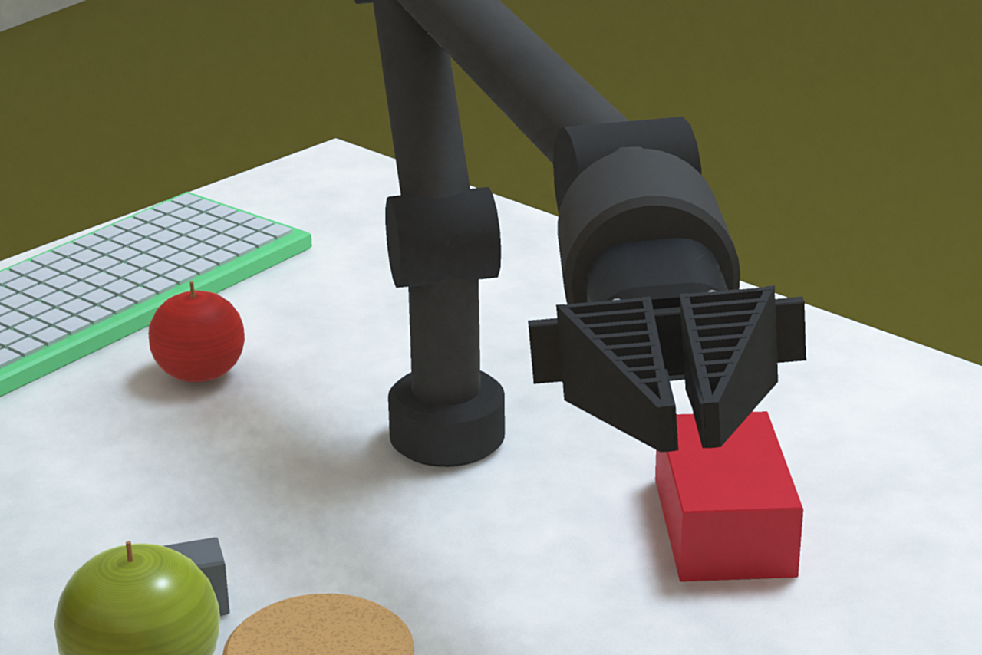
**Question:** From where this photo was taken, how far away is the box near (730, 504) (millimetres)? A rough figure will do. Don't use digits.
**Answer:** Nine hundred forty-six millimetres.

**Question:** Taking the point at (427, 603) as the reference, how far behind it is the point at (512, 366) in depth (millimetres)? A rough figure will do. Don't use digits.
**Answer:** Two hundred thirty-one millimetres.

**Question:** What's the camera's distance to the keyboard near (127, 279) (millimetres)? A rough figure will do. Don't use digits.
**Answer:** One thousand two hundred fifty-nine millimetres.

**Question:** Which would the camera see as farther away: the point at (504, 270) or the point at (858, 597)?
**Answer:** The point at (504, 270).

